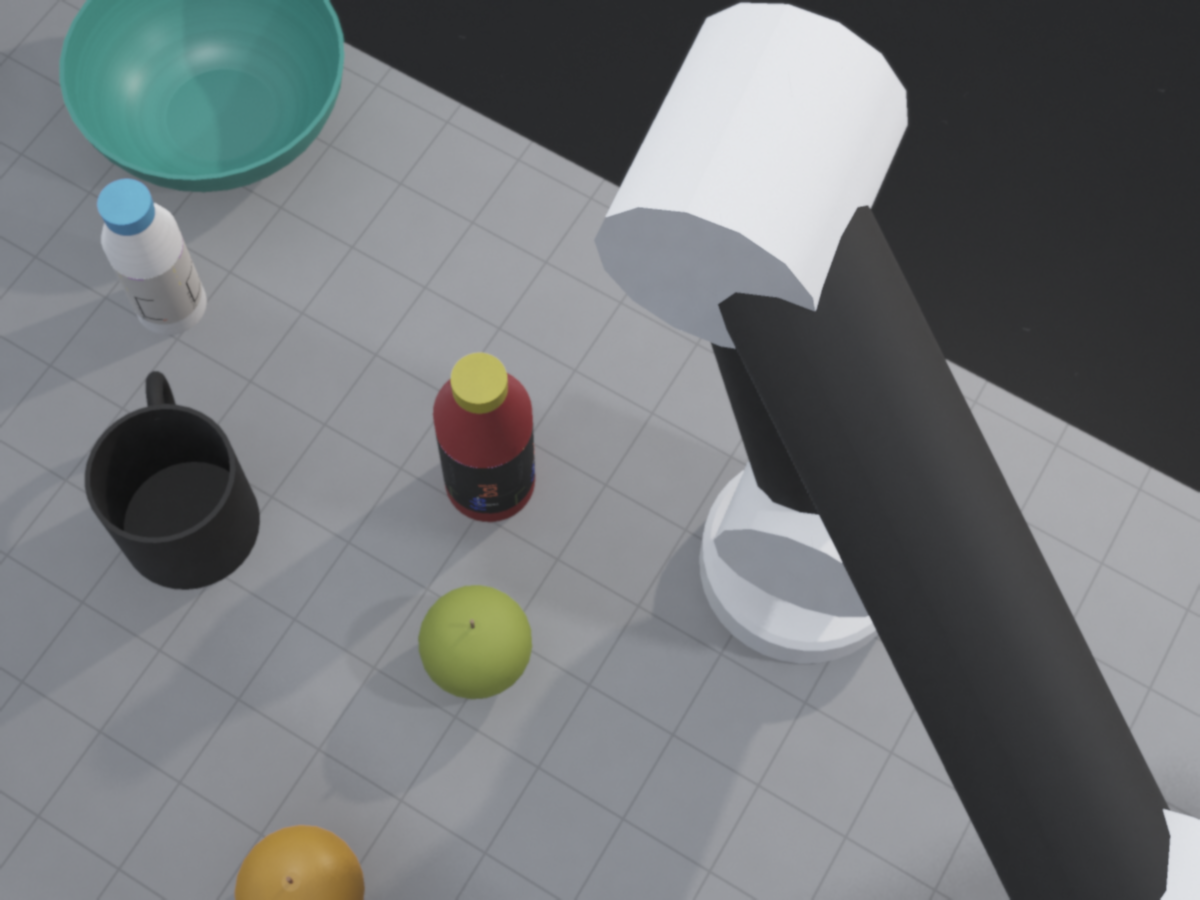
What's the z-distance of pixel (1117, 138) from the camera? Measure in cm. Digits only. 210.7
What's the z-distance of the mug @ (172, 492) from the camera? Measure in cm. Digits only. 101.9
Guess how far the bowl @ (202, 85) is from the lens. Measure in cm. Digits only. 113.3
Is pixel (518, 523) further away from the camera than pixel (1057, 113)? Nope.
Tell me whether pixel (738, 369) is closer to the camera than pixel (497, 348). Yep.
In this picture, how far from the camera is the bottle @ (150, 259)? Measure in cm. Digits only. 98.2
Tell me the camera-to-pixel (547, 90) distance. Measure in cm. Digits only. 211.8
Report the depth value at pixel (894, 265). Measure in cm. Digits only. 65.4
